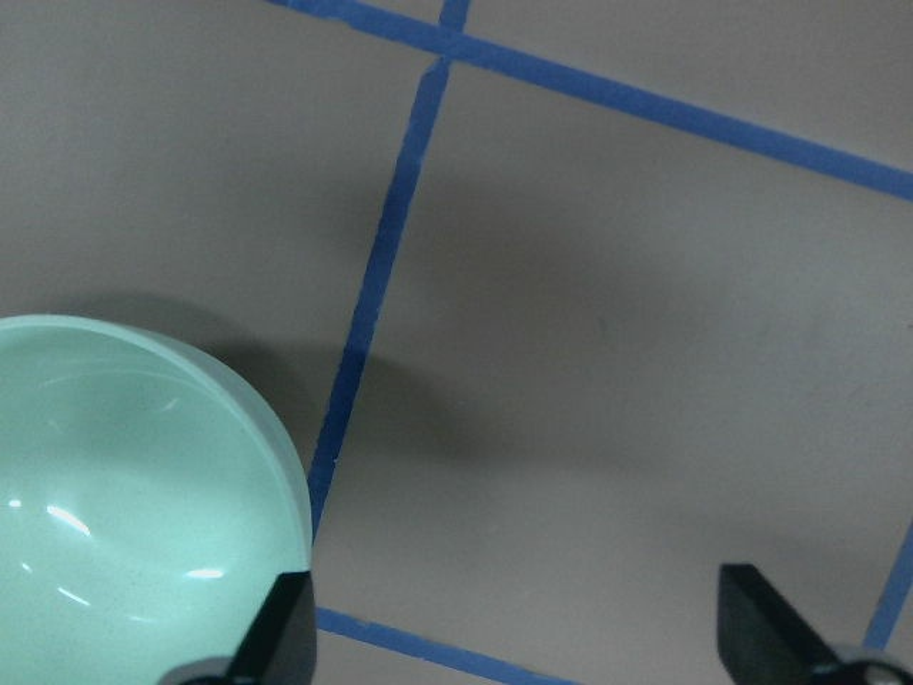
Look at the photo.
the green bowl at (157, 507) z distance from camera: 0.26m
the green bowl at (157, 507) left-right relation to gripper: left
